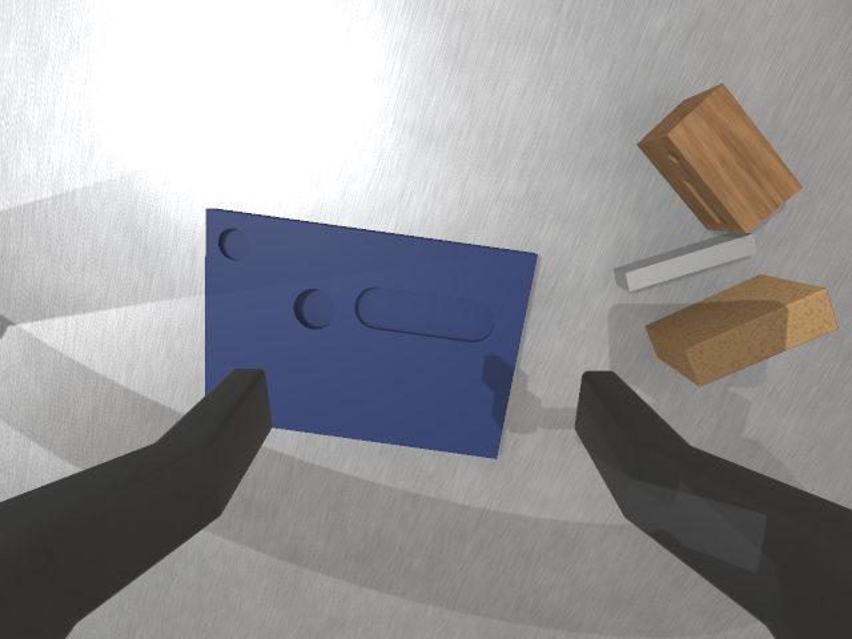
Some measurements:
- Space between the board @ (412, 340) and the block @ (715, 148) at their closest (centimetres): 7.7
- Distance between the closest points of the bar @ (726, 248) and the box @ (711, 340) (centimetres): 2.0
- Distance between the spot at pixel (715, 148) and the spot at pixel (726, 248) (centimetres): 5.5
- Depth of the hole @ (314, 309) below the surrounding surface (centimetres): 0.8
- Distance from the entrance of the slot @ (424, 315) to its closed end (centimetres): 0.4
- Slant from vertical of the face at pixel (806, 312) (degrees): 90
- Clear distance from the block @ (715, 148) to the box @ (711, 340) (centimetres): 3.7
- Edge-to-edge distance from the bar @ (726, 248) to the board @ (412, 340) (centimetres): 4.7
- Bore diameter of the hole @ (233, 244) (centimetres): 1.8
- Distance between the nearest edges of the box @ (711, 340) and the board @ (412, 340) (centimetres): 7.3
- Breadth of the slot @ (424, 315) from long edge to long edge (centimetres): 2.5
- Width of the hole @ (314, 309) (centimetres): 2.5
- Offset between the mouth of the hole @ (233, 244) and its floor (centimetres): 0.4
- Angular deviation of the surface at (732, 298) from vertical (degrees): 0
